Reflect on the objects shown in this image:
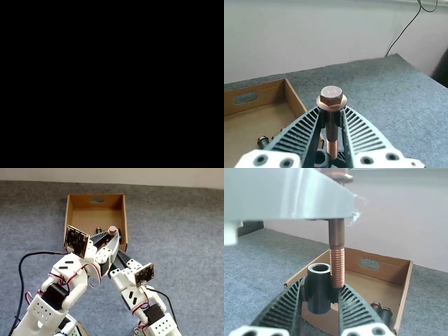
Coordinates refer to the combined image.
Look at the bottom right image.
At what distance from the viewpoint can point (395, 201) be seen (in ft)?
1.28

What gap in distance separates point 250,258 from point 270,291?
0.21 meters

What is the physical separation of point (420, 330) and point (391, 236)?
245 millimetres

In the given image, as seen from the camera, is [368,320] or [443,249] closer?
[368,320]

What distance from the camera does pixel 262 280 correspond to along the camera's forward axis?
15.80 inches

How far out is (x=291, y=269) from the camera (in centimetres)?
45.2

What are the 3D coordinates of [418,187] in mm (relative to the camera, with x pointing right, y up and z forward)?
(179, 145, 355)

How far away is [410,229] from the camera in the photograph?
1.313ft

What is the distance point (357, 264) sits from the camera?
383 millimetres

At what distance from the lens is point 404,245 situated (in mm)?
425

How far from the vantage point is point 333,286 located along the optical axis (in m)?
0.11

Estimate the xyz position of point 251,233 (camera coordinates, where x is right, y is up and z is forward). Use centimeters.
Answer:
(-40.6, 8.7, 74.1)

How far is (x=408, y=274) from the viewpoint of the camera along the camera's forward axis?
290 millimetres

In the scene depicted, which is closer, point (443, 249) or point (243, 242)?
point (443, 249)

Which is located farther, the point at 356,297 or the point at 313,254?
the point at 313,254

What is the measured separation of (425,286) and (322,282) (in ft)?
1.06

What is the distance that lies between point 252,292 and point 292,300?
0.32 m
